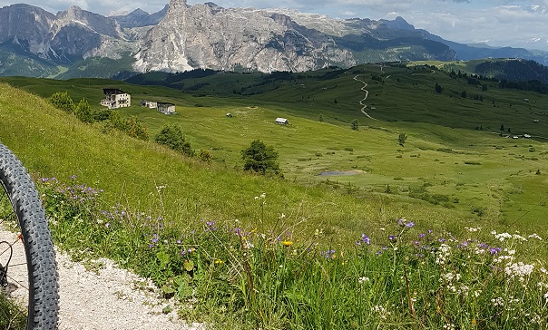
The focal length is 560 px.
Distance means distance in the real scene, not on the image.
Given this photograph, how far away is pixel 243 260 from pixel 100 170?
20959mm

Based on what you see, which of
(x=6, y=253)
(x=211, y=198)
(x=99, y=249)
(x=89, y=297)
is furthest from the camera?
(x=211, y=198)

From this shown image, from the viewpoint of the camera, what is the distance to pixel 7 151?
448 cm

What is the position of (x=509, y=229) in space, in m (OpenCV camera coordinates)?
(4.86, 1.33, 11.93)

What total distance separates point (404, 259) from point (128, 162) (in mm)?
25609

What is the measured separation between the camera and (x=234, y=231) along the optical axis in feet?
30.4

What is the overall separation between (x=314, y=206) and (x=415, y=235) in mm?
28963

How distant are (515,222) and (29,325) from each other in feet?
109

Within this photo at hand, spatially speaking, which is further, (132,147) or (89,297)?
(132,147)

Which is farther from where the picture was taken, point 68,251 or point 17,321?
point 68,251

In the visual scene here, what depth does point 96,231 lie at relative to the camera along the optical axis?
10.6 m

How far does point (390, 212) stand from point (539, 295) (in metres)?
35.7

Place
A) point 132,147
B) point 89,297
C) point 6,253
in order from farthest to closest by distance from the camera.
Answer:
point 132,147 → point 89,297 → point 6,253

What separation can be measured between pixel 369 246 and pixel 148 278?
3.39 metres

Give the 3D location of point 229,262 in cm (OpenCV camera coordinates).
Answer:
(-66, 138, 807)

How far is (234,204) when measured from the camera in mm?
30174

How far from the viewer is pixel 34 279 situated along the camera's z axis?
156 inches

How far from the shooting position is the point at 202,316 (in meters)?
7.26

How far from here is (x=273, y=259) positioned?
26.0ft

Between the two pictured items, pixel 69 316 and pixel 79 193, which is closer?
pixel 69 316

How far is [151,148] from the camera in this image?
123ft

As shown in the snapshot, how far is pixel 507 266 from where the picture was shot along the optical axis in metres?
6.16

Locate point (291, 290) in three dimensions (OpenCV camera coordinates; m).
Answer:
(0.21, 1.56, 7.09)
